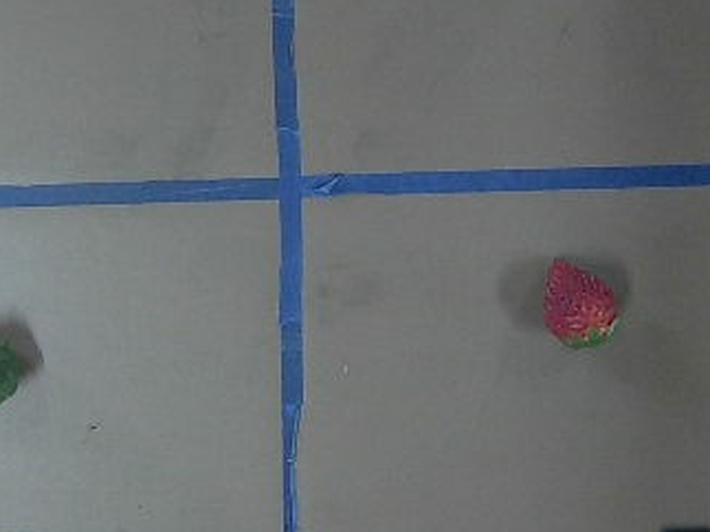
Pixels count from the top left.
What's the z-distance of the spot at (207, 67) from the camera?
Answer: 0.44m, roughly.
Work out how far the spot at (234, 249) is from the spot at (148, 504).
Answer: ~0.13m
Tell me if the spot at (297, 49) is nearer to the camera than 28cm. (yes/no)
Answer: No.
